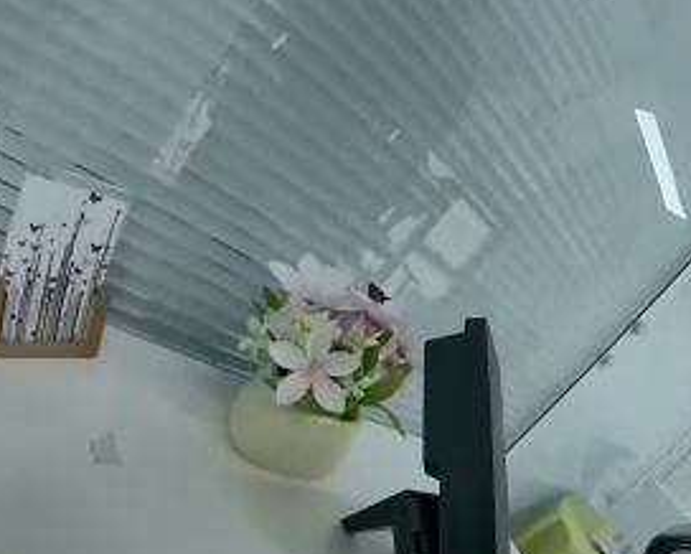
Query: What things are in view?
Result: A pot of flowers, a card in a wooden holder, a black monitor-like object, a ribbed glass panel and a yellow-green object.
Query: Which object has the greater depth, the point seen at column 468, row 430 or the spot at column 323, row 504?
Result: The spot at column 323, row 504.
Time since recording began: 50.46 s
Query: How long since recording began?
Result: 50.46 s
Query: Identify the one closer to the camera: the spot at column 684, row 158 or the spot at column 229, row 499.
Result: The spot at column 229, row 499.
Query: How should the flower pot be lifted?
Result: By its base, avoiding the petals
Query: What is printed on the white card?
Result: Black butterflies and vertical lines
